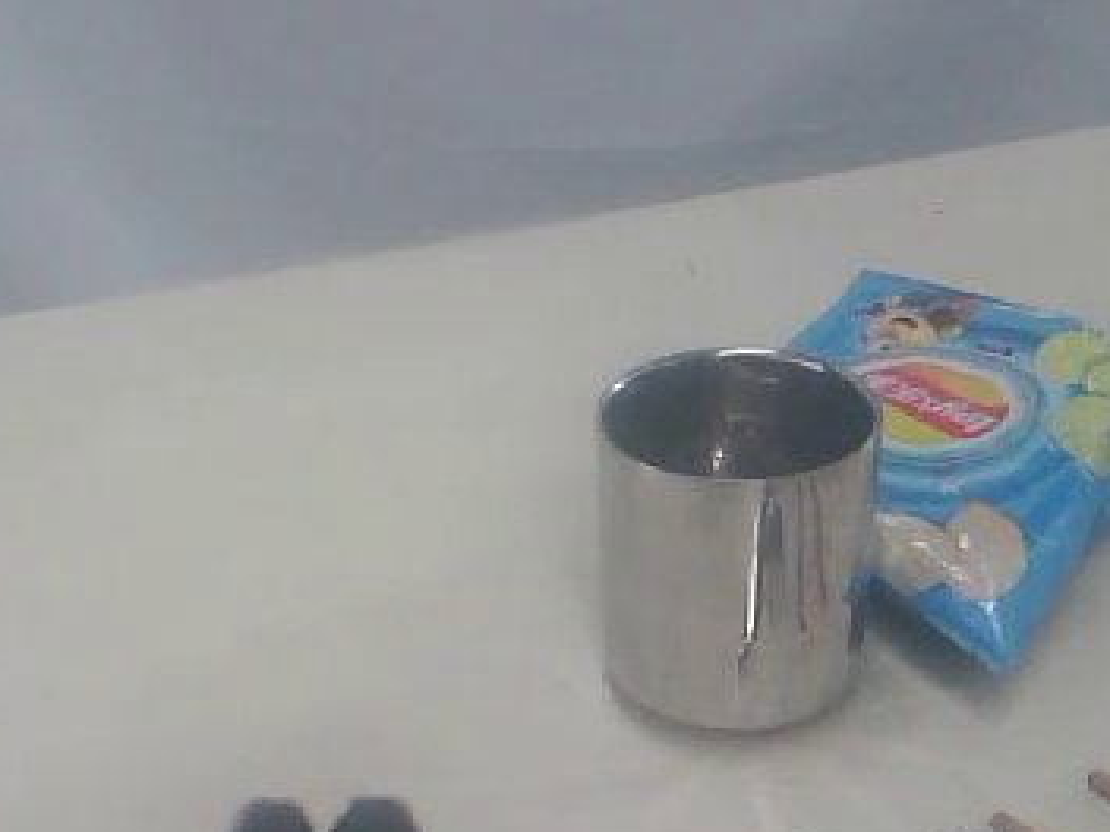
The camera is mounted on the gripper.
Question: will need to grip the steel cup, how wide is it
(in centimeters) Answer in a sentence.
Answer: To grasp the steel cup, the gripper must open about 6.0 cm.

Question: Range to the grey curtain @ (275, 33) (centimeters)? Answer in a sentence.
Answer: The distance from the camera to the grey curtain is 88.7 cm.

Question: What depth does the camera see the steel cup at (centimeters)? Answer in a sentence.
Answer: The distance between the lens and the steel cup is 34.2 cm.

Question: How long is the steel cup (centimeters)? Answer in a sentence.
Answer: The physical length of the steel cup comes to roughly 9.4 cm.

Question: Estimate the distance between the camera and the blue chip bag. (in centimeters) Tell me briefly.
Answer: The blue chip bag sits 40.4 cm from the camera.

